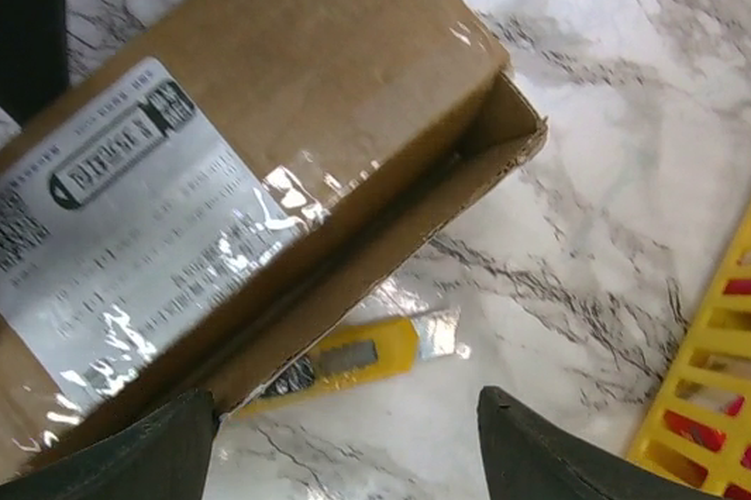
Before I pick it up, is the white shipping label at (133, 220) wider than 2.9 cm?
yes

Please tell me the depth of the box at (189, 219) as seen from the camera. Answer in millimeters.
Roughly 141 mm.

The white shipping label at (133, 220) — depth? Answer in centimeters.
That's 14.1 cm.

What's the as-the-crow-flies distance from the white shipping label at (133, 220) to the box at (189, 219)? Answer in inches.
Looks like 0.6 in.

